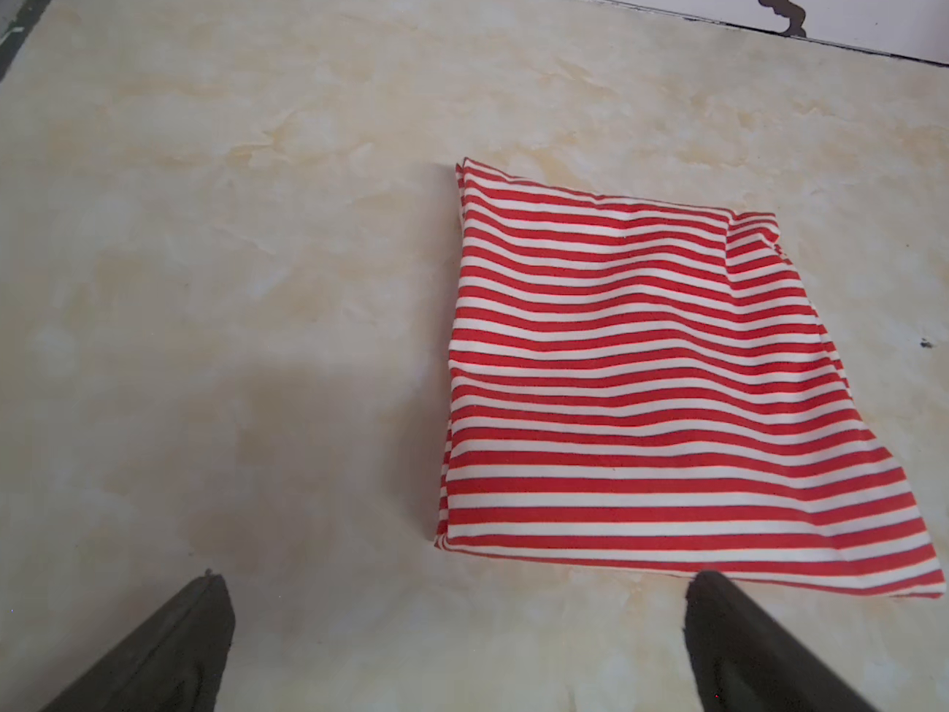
please estimate depth for the striped cloth seen at (661, 439)
(Unit: centimetres) No need to be exact. Digits only. 22
Estimate the left/right move needed to align the gripper with the striped cloth seen at (661, 439). (Unit: centimetres) No need to be exact. right: 9
